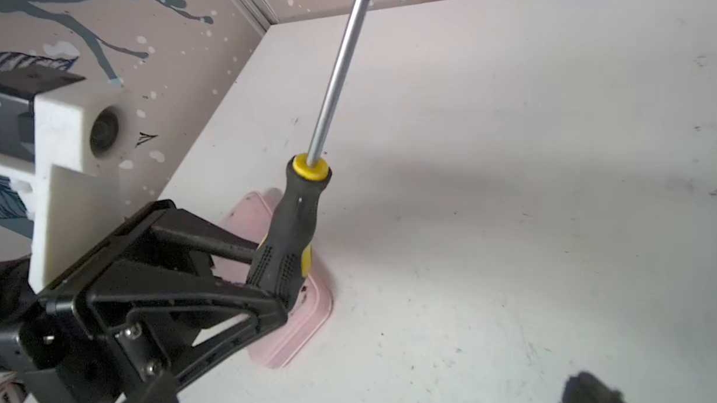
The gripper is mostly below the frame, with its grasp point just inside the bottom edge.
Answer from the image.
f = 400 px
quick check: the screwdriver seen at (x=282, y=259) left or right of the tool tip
left
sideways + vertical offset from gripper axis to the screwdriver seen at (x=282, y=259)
1.4 in to the left; 0.8 in down
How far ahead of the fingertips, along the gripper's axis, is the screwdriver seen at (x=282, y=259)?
2.8 in
